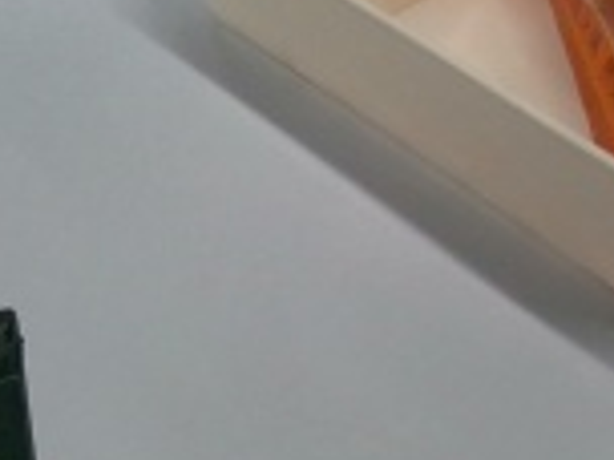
Q1. How far does pixel (325,429) lie from the point of view of this shot?
A: 22.0 centimetres
B: 31.0 centimetres
A1. A: 22.0 centimetres

Q2. Estimate depth: pixel (385,304).
A: 88.9 centimetres
B: 46.7 centimetres
C: 24.5 centimetres
A2. C: 24.5 centimetres

Q3. What is the depth value of pixel (78,328)?
A: 51.7 centimetres
B: 109.6 centimetres
C: 24.4 centimetres
A3. C: 24.4 centimetres

Q4. i need the depth for pixel (373,316)
A: 24.3 centimetres
B: 3.5 centimetres
C: 6.7 centimetres
D: 12.8 centimetres
A4. A: 24.3 centimetres

Q5. Pixel (393,393) — depth?
A: 22.6 centimetres
B: 12.0 centimetres
A5. A: 22.6 centimetres

Q6. Estimate how far from the lens pixel (373,62) is.
A: 6.0 centimetres
B: 12.4 centimetres
C: 25.6 centimetres
D: 53.0 centimetres
A6. C: 25.6 centimetres

Q7. distance from camera to pixel (357,272)?
A: 25.3 centimetres
B: 64.3 centimetres
C: 40.3 centimetres
D: 102.5 centimetres
A7. A: 25.3 centimetres

